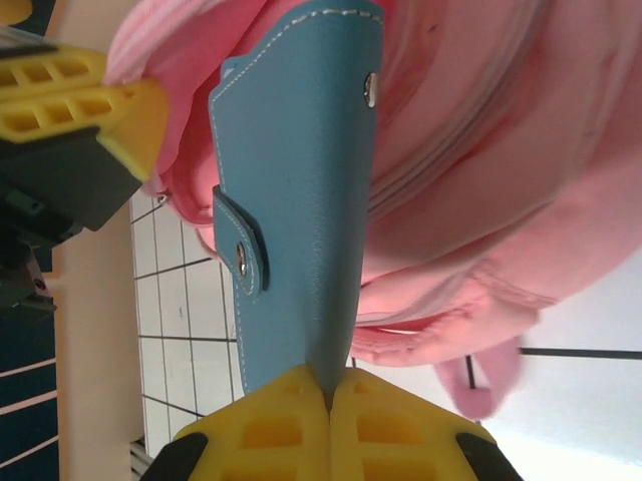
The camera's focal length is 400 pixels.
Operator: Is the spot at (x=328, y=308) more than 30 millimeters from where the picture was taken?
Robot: Yes
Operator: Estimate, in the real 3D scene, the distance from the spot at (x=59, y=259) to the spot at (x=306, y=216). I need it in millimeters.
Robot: 760 millimeters
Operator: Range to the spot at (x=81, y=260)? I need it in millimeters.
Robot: 709 millimeters
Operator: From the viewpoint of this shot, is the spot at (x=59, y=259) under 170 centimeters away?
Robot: Yes
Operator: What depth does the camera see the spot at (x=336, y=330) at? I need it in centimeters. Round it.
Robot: 8 centimeters
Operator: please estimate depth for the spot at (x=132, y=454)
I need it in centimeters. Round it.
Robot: 71 centimeters
